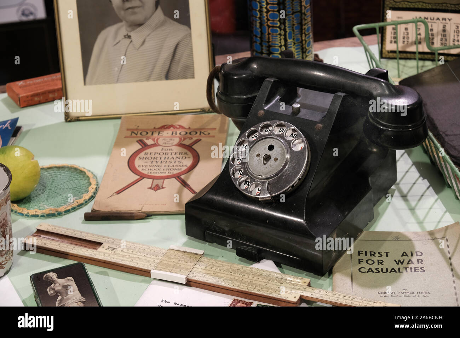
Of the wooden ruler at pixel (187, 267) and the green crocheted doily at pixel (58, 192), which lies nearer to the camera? wooden ruler
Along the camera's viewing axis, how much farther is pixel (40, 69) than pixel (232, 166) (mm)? 612
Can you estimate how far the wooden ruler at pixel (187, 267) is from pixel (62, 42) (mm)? 407
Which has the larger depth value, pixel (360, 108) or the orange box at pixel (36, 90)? orange box at pixel (36, 90)
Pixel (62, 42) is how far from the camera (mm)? 1107
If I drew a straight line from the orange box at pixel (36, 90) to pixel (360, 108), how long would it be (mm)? 507
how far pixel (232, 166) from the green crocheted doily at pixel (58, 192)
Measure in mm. 221
